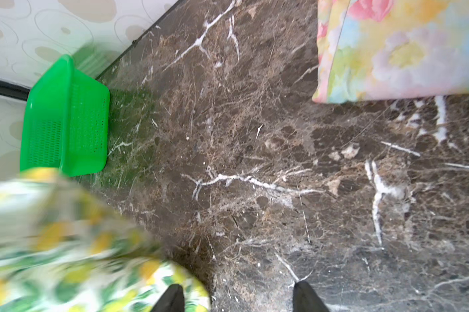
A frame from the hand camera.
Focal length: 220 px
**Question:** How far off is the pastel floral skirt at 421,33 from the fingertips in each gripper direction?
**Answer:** 5.5 inches right; 3.9 inches up; 5.4 inches forward

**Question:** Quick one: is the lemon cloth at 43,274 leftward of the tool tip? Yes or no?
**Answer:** yes

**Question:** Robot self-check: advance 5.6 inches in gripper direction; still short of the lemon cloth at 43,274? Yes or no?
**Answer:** no

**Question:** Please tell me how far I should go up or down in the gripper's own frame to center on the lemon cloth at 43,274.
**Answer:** 2.7 inches down

